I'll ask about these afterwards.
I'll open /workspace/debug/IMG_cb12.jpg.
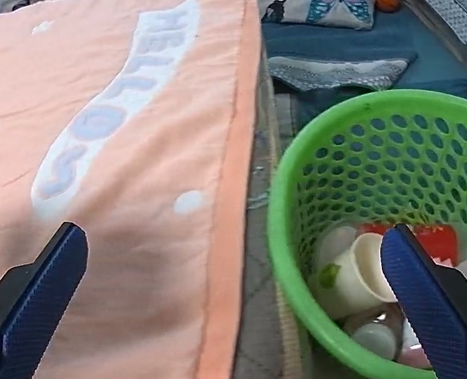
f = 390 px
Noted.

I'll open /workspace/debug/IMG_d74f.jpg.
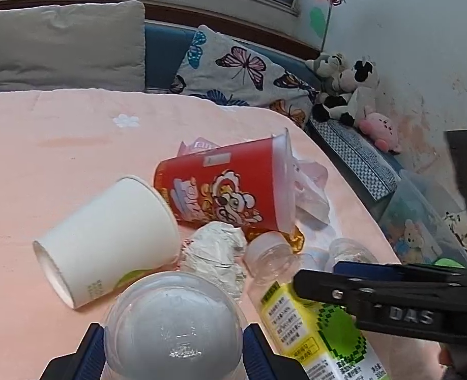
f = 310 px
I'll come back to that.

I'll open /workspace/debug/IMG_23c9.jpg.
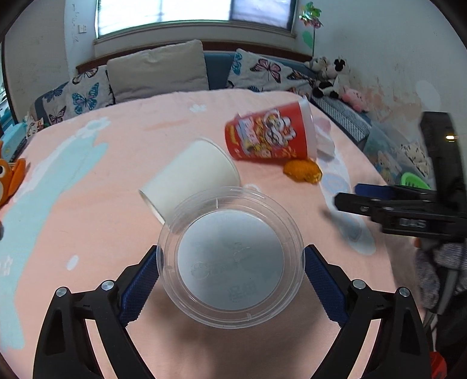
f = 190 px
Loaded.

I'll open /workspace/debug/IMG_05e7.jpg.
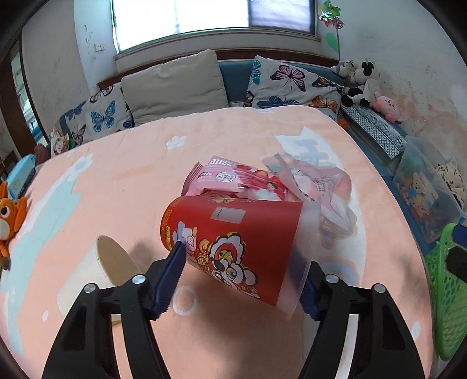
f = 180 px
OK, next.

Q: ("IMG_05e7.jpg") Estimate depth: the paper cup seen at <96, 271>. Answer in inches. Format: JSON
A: {"value_in": 3.6}
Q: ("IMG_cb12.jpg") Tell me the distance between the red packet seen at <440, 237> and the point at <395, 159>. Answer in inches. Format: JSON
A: {"value_in": 3.8}
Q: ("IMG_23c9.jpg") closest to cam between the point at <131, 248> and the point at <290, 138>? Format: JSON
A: {"value": "point at <131, 248>"}
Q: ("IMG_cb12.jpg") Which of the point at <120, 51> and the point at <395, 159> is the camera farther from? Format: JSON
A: {"value": "point at <120, 51>"}
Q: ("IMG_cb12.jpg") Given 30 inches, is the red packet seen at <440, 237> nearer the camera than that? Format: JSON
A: {"value": true}
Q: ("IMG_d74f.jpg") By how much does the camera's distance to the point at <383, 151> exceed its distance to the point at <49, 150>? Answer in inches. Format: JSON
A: {"value_in": 35.8}
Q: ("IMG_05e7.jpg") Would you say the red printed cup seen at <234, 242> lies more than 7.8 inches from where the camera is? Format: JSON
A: {"value": false}
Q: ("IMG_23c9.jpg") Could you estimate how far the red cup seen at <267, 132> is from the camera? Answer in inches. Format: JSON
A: {"value_in": 8.4}
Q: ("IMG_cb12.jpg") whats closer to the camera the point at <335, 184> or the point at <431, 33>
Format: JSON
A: {"value": "point at <335, 184>"}
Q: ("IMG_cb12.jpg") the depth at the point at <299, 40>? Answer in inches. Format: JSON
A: {"value_in": 39.1}
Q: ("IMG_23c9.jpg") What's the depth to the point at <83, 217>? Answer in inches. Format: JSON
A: {"value_in": 7.0}
